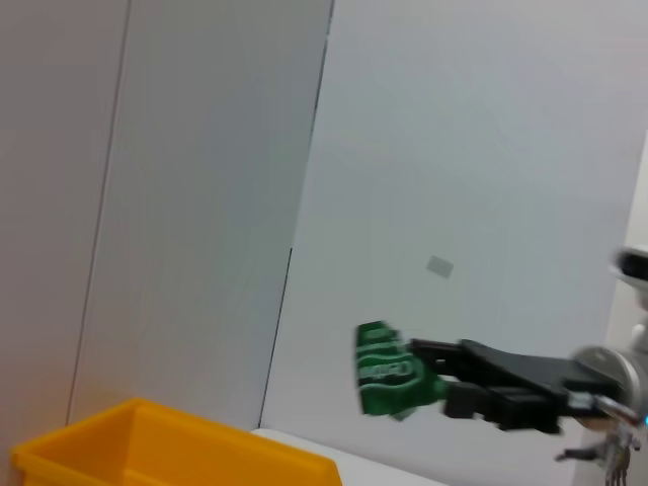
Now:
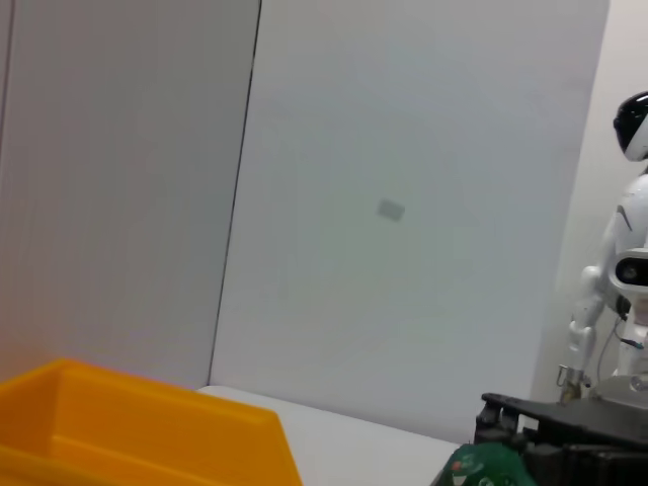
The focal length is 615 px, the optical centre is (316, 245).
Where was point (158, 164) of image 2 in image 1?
[229, 218]
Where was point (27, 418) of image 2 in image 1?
[105, 452]
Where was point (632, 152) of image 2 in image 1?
out of view
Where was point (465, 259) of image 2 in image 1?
[515, 317]
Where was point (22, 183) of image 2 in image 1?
[118, 238]
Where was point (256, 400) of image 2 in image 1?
[305, 445]
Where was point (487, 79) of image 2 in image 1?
[540, 145]
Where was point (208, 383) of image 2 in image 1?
[259, 425]
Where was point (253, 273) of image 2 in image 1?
[307, 321]
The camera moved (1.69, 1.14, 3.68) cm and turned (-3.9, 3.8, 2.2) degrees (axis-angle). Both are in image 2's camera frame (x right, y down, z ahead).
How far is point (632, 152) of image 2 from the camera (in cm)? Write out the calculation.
Same point in image 1: out of view, so can't triangulate
Depth by eye ≈ 192.6 cm
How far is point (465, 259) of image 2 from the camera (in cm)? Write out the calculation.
Same point in image 1: (515, 317)
Lens distortion: small
Without the rotation = (515, 317) rotated by (3.9, -3.8, -2.2) degrees = (472, 267)
Shift in y = 267 − 259 = 8 px, too small to triangulate
Depth by eye ≈ 74.8 cm
